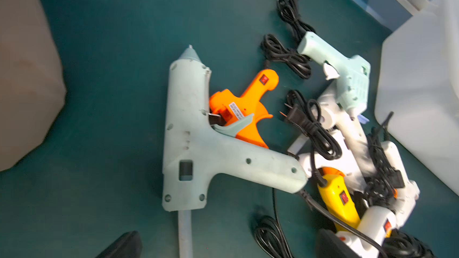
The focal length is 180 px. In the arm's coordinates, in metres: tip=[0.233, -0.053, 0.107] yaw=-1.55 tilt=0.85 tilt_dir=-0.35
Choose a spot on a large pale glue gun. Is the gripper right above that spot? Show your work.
Large pale glue gun: pixel (187, 135)
Where the gripper would land: (194, 210)
Error right in the image ≈ -0.018 m
Error up in the image ≈ 0.059 m
Image right, in the arm's axes = (cos(yaw), sin(yaw)) = (cos(-1.55), sin(-1.55)) = (0.021, -1.000)
Image up, in the arm's axes = (-sin(yaw), cos(yaw)) = (1.000, 0.021)
Move = error right · image right + error up · image up = -0.018 · (0.021, -1.000) + 0.059 · (1.000, 0.021) = (0.059, 0.019) m
Goal = tip + move = (0.233, -0.053) + (0.059, 0.019) = (0.292, -0.034) m
Distance to move = √(0.059² + 0.019²) = 0.062 m
Lined up (within 0.02 m)? 0.062 ≥ 0.02, so no
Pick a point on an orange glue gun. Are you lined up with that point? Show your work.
Orange glue gun: pixel (244, 107)
Where the gripper would land: (194, 210)
Error right in the image ≈ 0.045 m
Error up in the image ≈ 0.100 m
Image right, in the arm's axes = (cos(yaw), sin(yaw)) = (cos(-1.55), sin(-1.55)) = (0.021, -1.000)
Image up, in the arm's axes = (-sin(yaw), cos(yaw)) = (1.000, 0.021)
Move = error right · image right + error up · image up = 0.045 · (0.021, -1.000) + 0.100 · (1.000, 0.021) = (0.101, -0.043) m
Goal = tip + move = (0.233, -0.053) + (0.101, -0.043) = (0.334, -0.096) m
Distance to move = √(0.101² + (-0.043)²) = 0.110 m
Lined up (within 0.02 m)? 0.110 ≥ 0.02, so no
